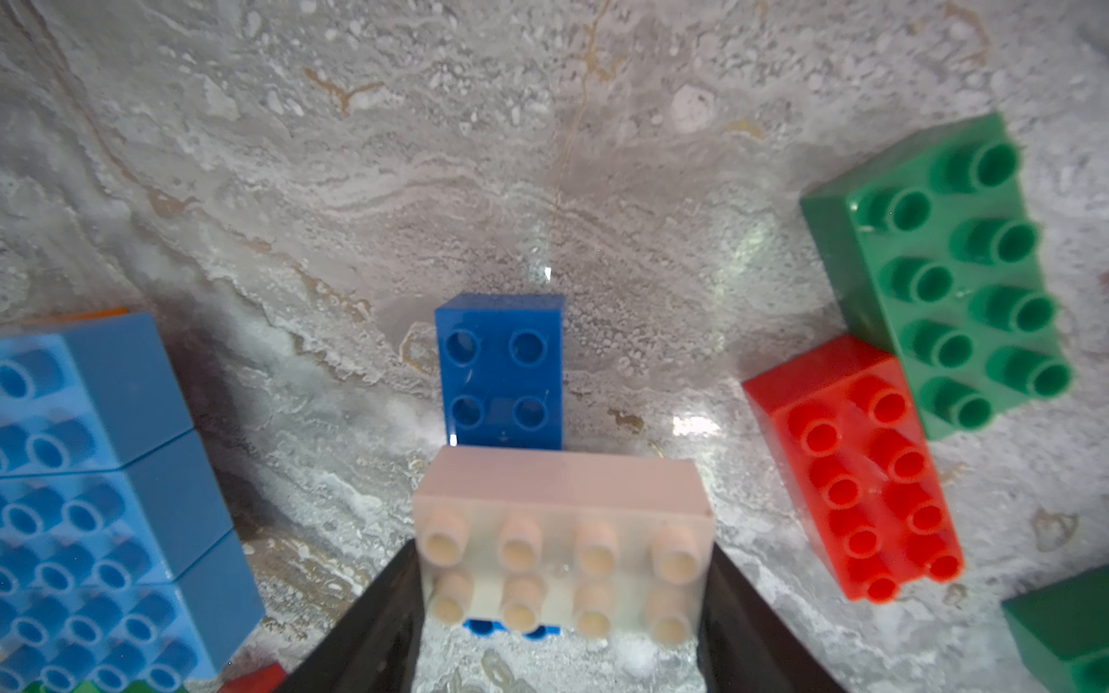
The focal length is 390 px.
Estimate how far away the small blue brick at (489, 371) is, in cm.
9.9
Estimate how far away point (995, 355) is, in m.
0.09
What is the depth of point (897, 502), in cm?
10.2
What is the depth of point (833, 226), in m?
0.09
